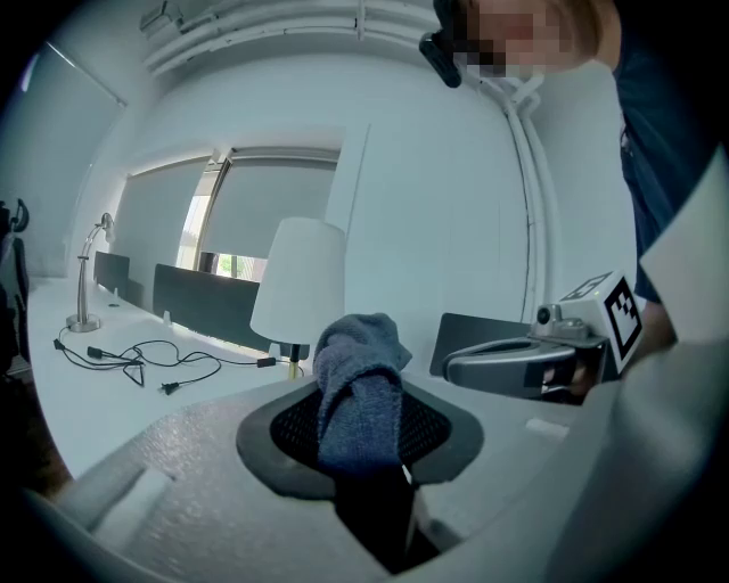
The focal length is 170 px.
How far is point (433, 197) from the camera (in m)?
0.69
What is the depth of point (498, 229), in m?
0.73
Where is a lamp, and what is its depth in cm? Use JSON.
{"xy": [299, 279], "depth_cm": 22.0}
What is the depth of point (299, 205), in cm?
79.0
